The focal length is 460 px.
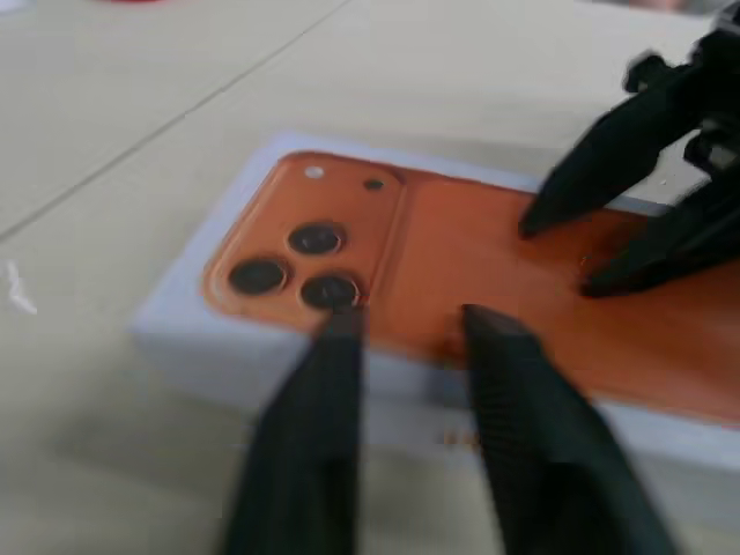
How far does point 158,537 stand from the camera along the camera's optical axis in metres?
0.095

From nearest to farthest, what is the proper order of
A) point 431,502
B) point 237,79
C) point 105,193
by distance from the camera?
1. point 431,502
2. point 105,193
3. point 237,79

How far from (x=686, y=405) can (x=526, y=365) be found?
0.052m

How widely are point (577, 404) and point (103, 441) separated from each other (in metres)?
0.106

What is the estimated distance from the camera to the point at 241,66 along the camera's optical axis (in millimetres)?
281

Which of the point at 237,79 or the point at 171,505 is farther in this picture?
the point at 237,79

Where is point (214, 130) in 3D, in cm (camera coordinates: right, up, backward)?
(-7.6, 7.4, -22.2)

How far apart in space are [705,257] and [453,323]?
6.6cm

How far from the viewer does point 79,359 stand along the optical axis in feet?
0.409

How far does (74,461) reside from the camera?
0.105 metres

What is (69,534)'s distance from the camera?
0.094 metres

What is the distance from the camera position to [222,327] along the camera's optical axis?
10.6 cm

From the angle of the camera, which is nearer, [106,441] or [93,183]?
[106,441]

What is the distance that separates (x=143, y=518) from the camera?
97mm

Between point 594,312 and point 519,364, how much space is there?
0.054 metres

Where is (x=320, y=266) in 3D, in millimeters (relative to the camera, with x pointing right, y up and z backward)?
(-13, 4, -121)

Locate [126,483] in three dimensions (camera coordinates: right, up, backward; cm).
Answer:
(-5.5, -4.6, -10.2)

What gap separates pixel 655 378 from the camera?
0.101 metres

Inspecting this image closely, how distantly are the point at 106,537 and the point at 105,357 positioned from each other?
4.8 centimetres

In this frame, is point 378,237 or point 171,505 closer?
point 171,505

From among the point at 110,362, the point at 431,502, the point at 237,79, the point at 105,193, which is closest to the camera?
the point at 431,502

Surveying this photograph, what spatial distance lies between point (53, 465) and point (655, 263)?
0.152m

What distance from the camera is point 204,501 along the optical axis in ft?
0.329
